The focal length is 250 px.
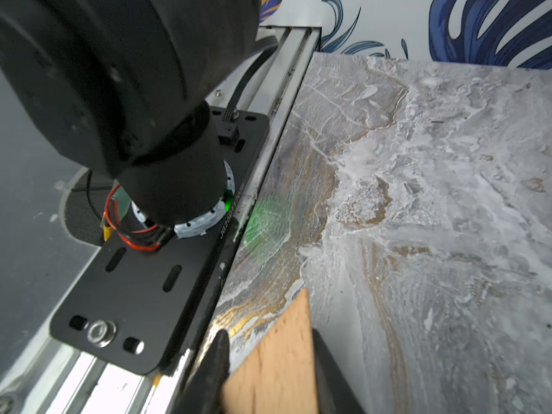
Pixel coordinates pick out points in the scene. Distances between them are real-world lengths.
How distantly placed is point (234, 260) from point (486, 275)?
15.3 cm

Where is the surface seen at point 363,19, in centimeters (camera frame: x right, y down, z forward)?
(11.5, -23.1, 32.5)

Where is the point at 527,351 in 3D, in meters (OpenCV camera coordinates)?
(0.126, 0.068, 0.128)

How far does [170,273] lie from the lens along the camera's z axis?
0.144 m

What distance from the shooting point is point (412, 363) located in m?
0.127

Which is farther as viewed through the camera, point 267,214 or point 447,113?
point 447,113

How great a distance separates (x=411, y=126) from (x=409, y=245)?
0.119m

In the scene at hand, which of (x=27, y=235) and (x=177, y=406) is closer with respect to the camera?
(x=177, y=406)

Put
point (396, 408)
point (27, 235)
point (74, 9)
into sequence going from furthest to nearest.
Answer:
1. point (27, 235)
2. point (396, 408)
3. point (74, 9)

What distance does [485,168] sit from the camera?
0.645ft

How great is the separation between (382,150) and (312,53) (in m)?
0.179

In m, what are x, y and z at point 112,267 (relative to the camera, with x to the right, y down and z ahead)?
(-0.100, 0.034, 0.148)

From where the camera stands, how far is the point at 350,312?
141 mm

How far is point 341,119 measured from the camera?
23.9 cm

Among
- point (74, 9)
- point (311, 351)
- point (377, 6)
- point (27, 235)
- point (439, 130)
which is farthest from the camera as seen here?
point (377, 6)

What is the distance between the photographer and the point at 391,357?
12.8 cm

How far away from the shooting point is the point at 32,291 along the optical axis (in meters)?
0.146

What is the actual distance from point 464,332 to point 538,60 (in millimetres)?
370

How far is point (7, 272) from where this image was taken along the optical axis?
0.153 metres

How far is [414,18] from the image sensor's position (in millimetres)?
312

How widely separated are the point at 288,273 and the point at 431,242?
95mm

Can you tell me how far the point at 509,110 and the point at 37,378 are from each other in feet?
1.287

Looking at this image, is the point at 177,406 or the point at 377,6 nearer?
the point at 177,406
